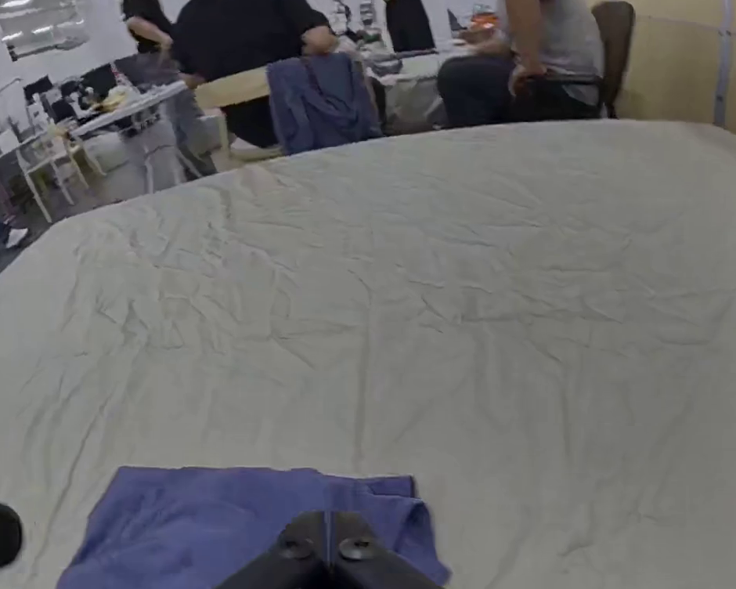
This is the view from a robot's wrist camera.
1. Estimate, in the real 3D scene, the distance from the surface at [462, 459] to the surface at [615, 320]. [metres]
Somewhere around 0.236 m.
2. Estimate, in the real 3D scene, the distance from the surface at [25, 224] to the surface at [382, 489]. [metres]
Somewhere around 4.658 m.
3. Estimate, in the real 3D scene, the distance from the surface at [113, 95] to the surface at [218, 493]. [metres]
Somewhere around 2.038 m.
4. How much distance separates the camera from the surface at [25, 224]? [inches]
Around 136.0 in.
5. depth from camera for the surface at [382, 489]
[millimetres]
Approximately 316 mm.
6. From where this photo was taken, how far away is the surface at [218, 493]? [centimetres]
31.8 cm, roughly.
